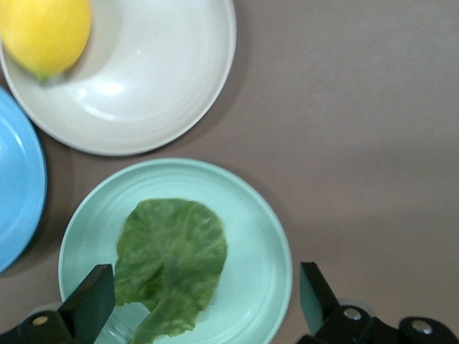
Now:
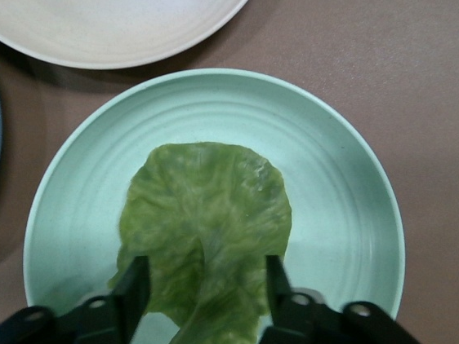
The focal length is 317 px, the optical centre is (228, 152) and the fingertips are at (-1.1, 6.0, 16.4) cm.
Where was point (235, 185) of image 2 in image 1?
[190, 229]
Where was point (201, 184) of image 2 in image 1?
[168, 227]
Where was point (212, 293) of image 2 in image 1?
[170, 295]
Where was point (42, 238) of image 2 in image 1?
[70, 252]
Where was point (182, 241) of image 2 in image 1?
[154, 261]
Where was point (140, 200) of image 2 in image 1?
[131, 232]
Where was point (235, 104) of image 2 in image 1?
[193, 178]
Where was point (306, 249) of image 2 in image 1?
[235, 272]
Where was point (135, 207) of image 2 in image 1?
[127, 236]
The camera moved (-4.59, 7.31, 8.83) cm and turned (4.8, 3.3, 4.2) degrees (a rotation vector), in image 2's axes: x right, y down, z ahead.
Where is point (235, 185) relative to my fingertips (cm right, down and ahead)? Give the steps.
Match in image 1: (190, 229)
Lens distortion: small
With the camera's turn undone = (190, 229) rotated by (-4.8, -3.3, -4.2) degrees = (177, 262)
Disparity in y = 262 - 185 = 77 px
Pixels from centre = 262 - 152 = 110 px
Depth = (focal length * move down - pixels from centre * move ahead) / disparity = (317 * 7.31 - 110 * 8.83) / 77 = (2317.27 - 971.3) / 77 = 1345.97 / 77 = 17.5 cm
Right of the camera = (x - centre x) * depth / focal length = (235 - 228) * 17.5 / 317 = 0.4 cm
Down from the camera = (y - centre y) * depth / focal length = (185 - 152) * 17.5 / 317 = 1.8 cm
From the fingertips = (right, down, depth) - fingertips = (0.4, 1.8, 17.5) - (-1.1, 6.0, 16.4) = (1.5, -4.2, 1.1) cm
Between the fingers? no
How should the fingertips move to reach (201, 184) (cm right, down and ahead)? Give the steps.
Match in image 1: (168, 227)
Lens distortion: small
With the camera's turn undone = (168, 227) rotated by (-4.8, -3.3, -4.2) degrees = (154, 262)
Disparity in y = 262 - 184 = 78 px
Pixels from centre = 262 - 152 = 110 px
Depth = (focal length * move down - pixels from centre * move ahead) / disparity = (317 * 7.31 - 110 * 8.83) / 78 = (2317.27 - 971.3) / 78 = 1345.97 / 78 = 17.3 cm
Right of the camera = (x - centre x) * depth / focal length = (201 - 228) * 17.3 / 317 = -1.5 cm
Down from the camera = (y - centre y) * depth / focal length = (184 - 152) * 17.3 / 317 = 1.7 cm
From the fingertips = (right, down, depth) - fingertips = (-1.5, 1.7, 17.3) - (-1.1, 6.0, 16.4) = (-0.4, -4.3, 0.9) cm
Between the fingers? no
